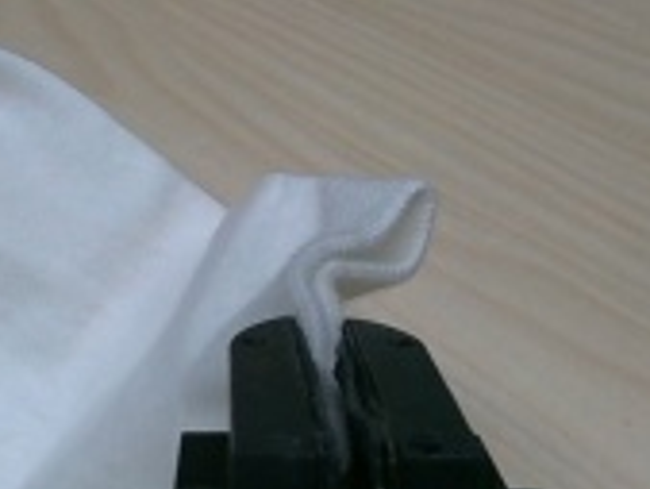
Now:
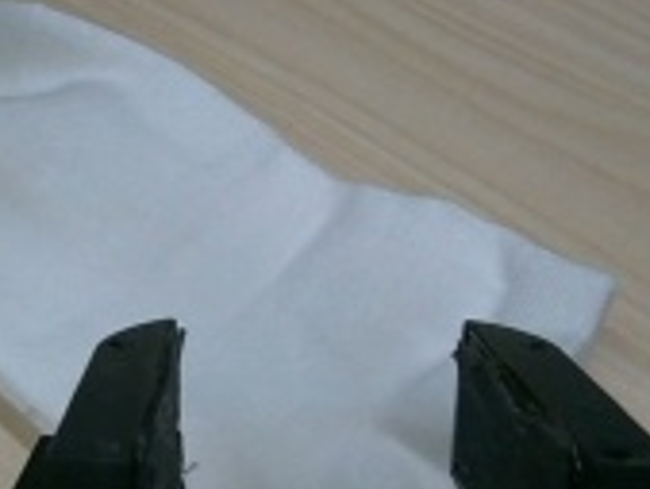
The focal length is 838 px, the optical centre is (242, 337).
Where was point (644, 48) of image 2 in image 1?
[517, 173]
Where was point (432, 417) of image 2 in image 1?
out of view
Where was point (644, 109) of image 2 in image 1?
[513, 231]
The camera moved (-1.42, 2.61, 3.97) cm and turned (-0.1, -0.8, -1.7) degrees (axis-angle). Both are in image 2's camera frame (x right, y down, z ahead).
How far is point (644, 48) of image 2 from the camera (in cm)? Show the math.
In image 1: (517, 173)
Lens distortion: small
Without the rotation = (517, 173) rotated by (0.1, 0.8, 1.7) degrees = (535, 179)
Parallax in y = 179 - 48 = 131 px
Pixels from centre = 179 - 337 = -158 px
Depth = (focal length × move down - pixels from centre × move ahead) / parallax = (838 × 2.61 - (-158) × 3.97) / 131 = (2187.18 - (-627.26)) / 131 = 2814.44 / 131 = 21.5 cm
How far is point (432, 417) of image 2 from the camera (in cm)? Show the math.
In image 1: out of view, so can't triangulate
Depth ≈ 13.8 cm
